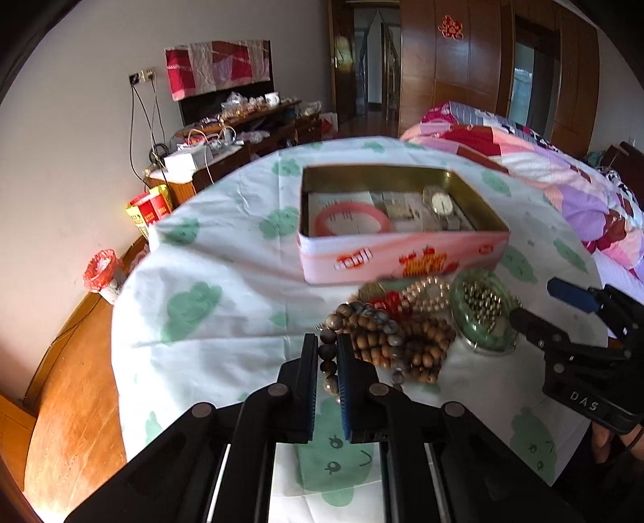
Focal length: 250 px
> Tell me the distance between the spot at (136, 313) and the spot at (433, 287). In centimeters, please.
26.3
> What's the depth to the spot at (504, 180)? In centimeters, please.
32.3
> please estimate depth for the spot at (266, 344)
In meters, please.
0.159
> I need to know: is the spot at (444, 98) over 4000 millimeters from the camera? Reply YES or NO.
NO
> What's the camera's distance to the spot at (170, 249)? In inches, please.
8.7
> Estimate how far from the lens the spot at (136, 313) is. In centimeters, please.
17.7
